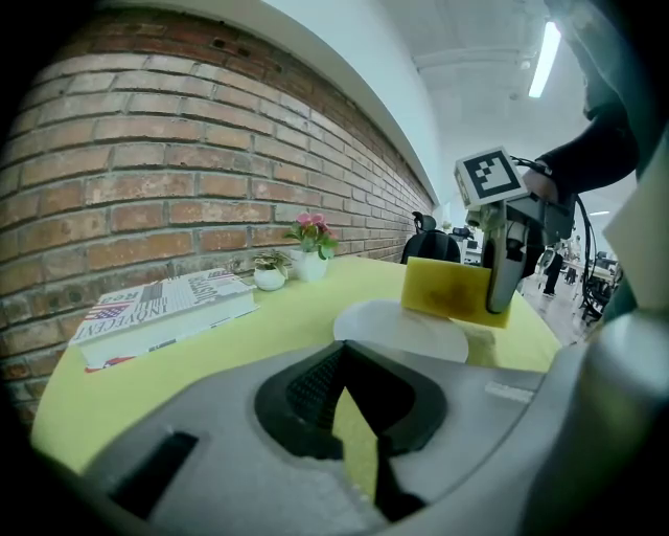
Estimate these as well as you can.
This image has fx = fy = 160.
I'd like the distance from the camera to the spot at (314, 178). -> About 47.2 centimeters
Give me the range from the camera to the spot at (411, 250). -> About 80.4 centimeters
Determine the additional camera distance of the spot at (292, 201) over the spot at (379, 333). -> About 25.2 centimeters
Tell me which of the spot at (415, 166) and the spot at (312, 332) is more distant from the lens. -> The spot at (415, 166)
Is the spot at (240, 135) at less than 10 centimeters from the camera? True or false? -> False
